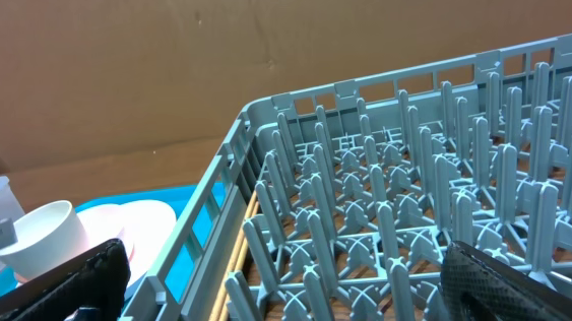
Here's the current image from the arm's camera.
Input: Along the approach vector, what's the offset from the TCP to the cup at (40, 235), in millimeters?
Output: 177 millimeters.
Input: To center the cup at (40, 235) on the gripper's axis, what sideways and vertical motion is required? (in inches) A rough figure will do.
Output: 9 inches left; 6 inches down.
